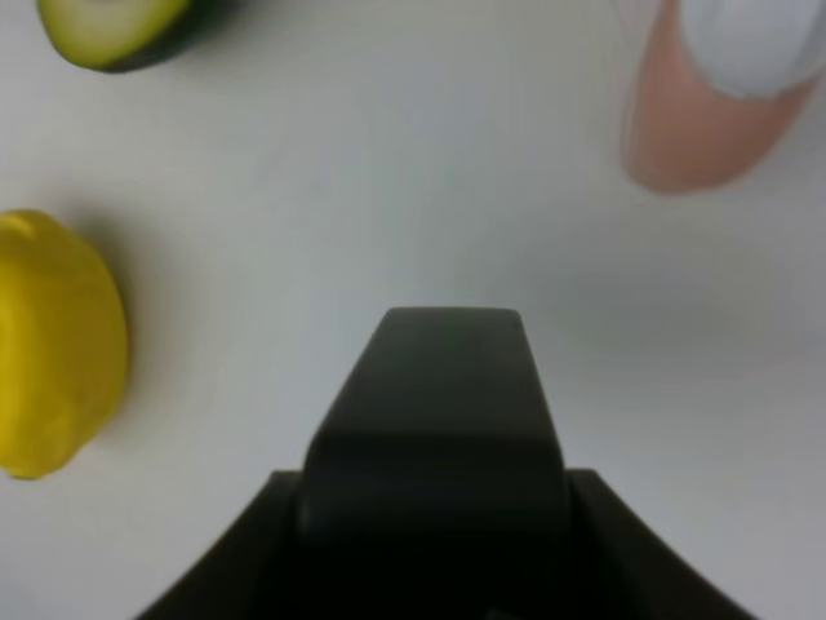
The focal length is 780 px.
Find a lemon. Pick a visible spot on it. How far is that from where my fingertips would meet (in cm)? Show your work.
Where the fingertips would meet: at (441, 516), depth ≈ 12.0 cm
Lemon: at (50, 341), depth ≈ 23.4 cm
Forward = object depth - fingertip depth = 23.4 - 12.0 = 11.4 cm
Right of the fingertips ≈ -11.2 cm
Down from the fingertips ≈ -2.3 cm
Distance = √(forward² + right² + down²) = √(11.4² + (-11.2)² + (-2.3)²) = 16.1 cm
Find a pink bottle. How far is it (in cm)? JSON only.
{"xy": [702, 103], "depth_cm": 14.7}
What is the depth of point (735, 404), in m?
0.247
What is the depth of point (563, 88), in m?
0.245
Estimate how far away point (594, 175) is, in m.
0.246
